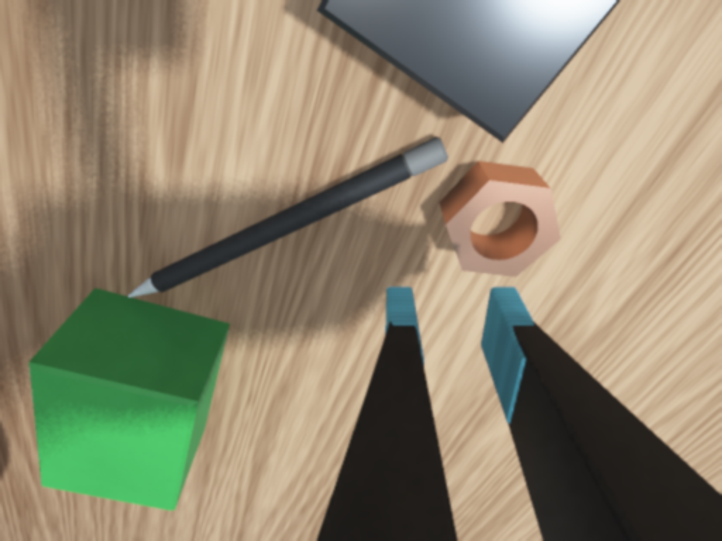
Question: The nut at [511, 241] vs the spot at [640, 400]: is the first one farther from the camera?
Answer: No.

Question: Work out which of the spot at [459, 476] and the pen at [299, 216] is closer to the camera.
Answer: pen at [299, 216]

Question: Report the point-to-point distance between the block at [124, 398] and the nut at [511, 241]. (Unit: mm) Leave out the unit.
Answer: 139

